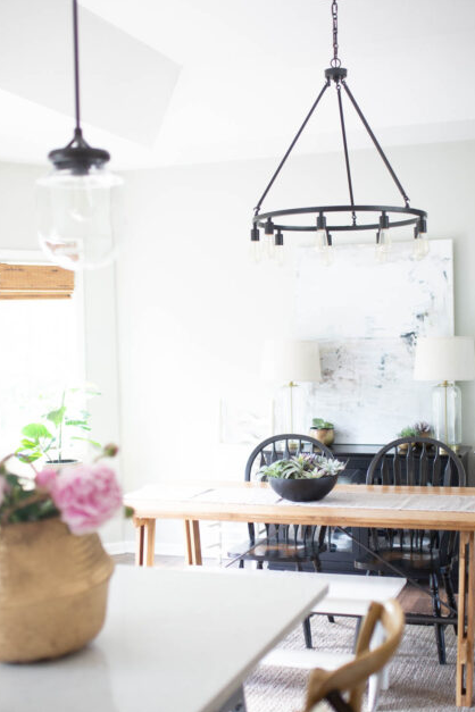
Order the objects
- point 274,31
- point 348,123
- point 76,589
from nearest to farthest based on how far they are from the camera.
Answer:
1. point 76,589
2. point 274,31
3. point 348,123

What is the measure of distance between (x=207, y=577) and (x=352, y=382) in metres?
3.37

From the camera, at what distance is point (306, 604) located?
203 centimetres

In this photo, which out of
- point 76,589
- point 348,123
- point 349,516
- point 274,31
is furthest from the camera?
point 348,123

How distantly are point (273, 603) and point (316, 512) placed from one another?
1.53 metres

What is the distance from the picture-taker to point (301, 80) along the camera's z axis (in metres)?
4.95

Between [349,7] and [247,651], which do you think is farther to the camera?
[349,7]

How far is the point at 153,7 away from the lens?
147 inches

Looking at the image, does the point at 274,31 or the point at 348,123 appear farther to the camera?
the point at 348,123

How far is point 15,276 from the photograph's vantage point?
574 centimetres

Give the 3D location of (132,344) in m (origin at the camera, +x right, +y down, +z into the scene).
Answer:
(-0.71, -0.08, 6.09)

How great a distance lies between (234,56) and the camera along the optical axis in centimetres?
449

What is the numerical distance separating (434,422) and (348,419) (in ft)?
1.79

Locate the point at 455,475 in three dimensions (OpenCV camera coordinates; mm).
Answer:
(1143, 627, 4685)

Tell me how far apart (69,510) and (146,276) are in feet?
15.0

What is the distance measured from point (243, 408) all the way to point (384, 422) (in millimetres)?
932

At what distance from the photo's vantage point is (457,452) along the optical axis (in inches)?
195

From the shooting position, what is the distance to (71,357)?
597cm

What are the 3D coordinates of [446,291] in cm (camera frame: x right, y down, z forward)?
(125, -39, 538)

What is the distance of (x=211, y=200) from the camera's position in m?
5.92

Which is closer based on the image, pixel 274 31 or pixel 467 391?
pixel 274 31

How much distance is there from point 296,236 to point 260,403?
1.10m

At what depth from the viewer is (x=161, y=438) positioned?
6044mm
